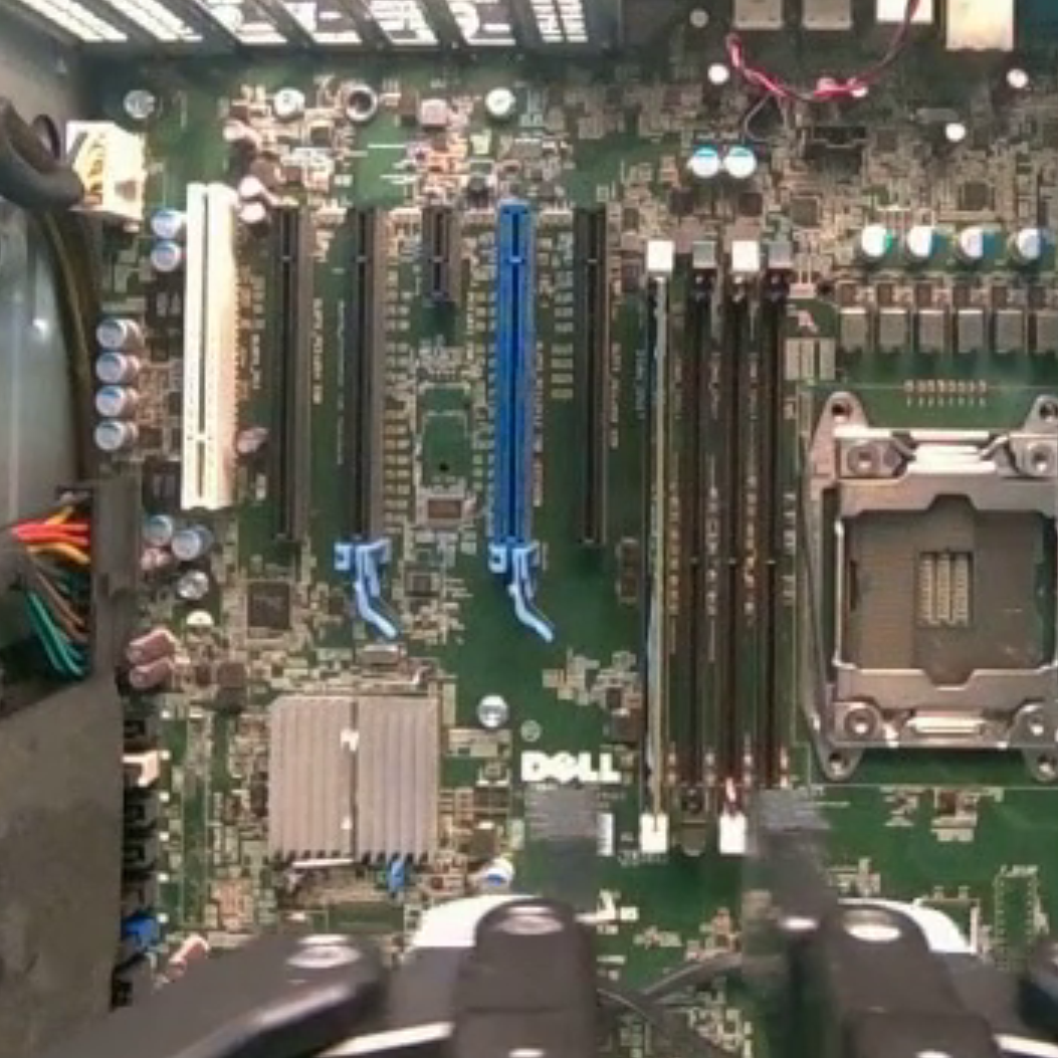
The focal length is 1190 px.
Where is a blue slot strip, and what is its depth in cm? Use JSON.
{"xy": [510, 513], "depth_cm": 31.9}
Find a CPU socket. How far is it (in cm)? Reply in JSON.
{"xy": [944, 538], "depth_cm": 32.1}
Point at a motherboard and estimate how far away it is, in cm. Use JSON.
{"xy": [664, 444], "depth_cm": 32.4}
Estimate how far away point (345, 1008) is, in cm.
9.2
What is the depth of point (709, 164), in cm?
31.9
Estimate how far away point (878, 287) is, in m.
0.33
